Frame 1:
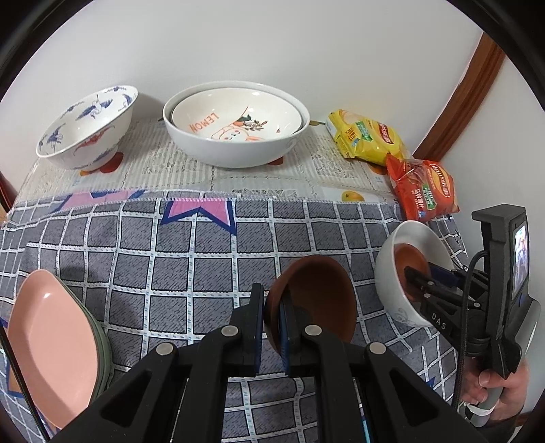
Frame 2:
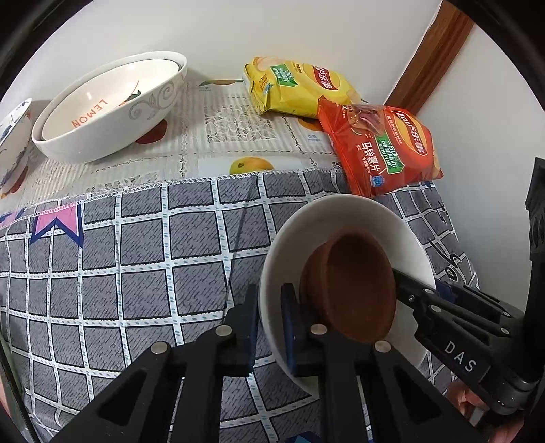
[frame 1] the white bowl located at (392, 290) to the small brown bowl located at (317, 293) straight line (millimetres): 89
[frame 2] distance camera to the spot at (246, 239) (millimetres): 155
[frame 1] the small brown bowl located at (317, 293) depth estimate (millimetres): 132
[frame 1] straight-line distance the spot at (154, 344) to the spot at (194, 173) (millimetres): 202
